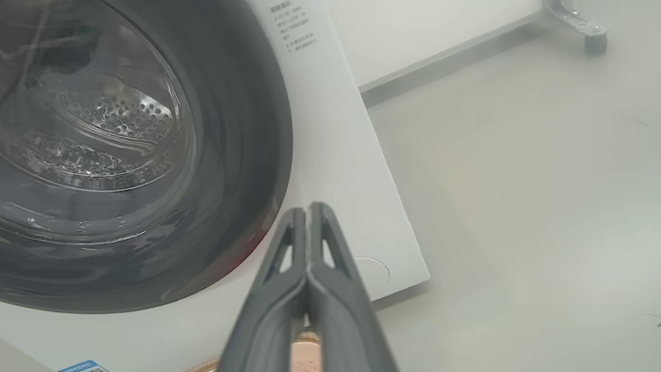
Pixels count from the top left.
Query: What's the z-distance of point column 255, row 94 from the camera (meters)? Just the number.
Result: 0.369
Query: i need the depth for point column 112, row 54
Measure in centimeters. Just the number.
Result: 40.1
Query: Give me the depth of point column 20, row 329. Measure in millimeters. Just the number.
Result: 547
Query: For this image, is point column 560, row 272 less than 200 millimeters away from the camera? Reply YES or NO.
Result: NO.
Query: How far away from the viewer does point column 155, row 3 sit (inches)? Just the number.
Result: 12.6
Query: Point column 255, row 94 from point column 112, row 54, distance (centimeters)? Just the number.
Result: 16.7
